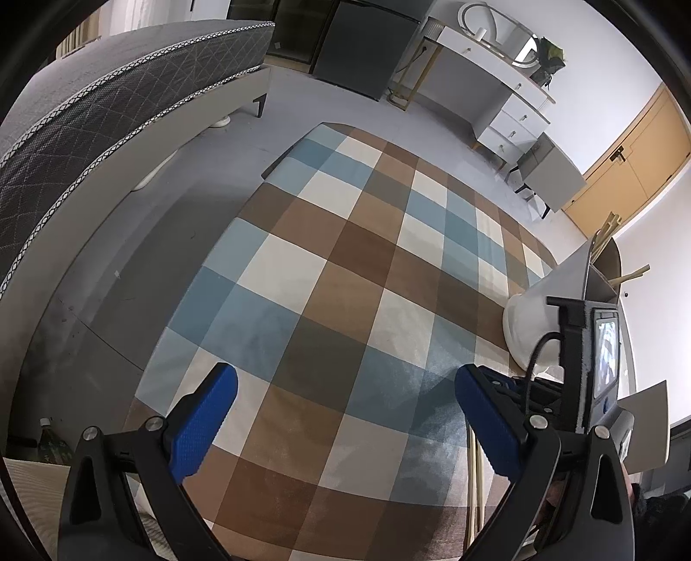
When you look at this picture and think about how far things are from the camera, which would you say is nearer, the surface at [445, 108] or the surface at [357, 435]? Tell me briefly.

Closer: the surface at [357, 435]

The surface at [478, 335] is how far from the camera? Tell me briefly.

Maybe 27.8 cm.

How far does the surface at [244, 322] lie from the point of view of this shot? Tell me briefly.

About 20.3 cm from the camera.

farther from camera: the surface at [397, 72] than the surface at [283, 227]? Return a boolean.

true

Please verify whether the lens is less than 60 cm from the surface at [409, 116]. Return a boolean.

false

